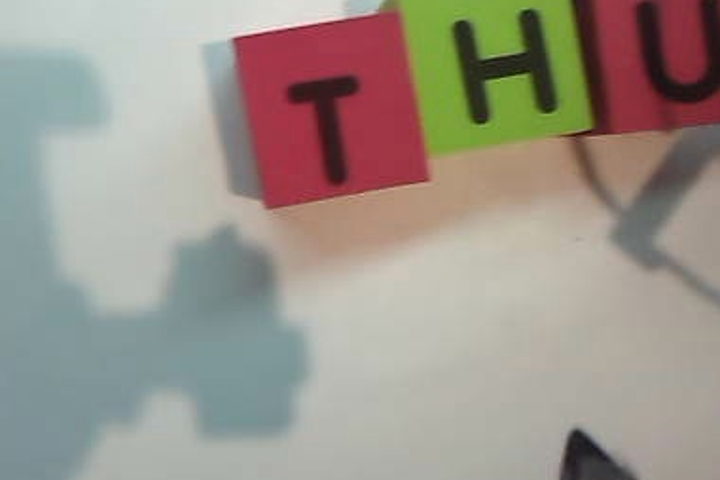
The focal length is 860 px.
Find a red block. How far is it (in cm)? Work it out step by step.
Pixel: (328, 90)
Edges: (316, 25), (345, 193)
Size in the image = sqrt((345 - 316)^2 + (193 - 25)^2) = 170 px
Real size ≈ 4.8 cm
Depth = focal length * real size / size in the image = 860 * 4.8 / 170 = 24.3 cm
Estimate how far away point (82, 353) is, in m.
0.288
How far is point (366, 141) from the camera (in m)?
0.243
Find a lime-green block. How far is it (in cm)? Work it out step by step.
Pixel: (491, 36)
Edges: (411, 71), (578, 43)
Size in the image = sqrt((578 - 411)^2 + (71 - 43)^2) = 169 px
Real size ≈ 4.9 cm
Depth = focal length * real size / size in the image = 860 * 4.9 / 169 = 24.9 cm
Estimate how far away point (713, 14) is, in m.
0.247
